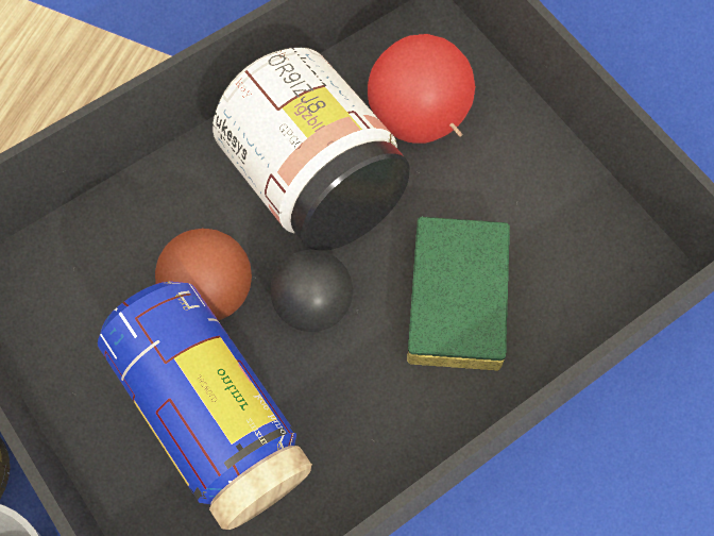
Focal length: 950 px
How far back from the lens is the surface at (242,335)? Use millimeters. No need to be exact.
593 millimeters.
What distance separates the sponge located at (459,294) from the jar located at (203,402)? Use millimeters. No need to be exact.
171 millimeters.
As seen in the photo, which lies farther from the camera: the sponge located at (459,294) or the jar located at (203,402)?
The sponge.
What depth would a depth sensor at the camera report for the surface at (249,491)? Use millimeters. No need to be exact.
475 millimeters.
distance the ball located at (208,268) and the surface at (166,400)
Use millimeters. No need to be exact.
91 millimeters.
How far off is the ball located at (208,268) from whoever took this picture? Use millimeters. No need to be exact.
551 millimeters.
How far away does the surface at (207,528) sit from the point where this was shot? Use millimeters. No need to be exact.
549 millimeters.
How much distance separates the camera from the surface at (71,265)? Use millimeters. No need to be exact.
614 millimeters.
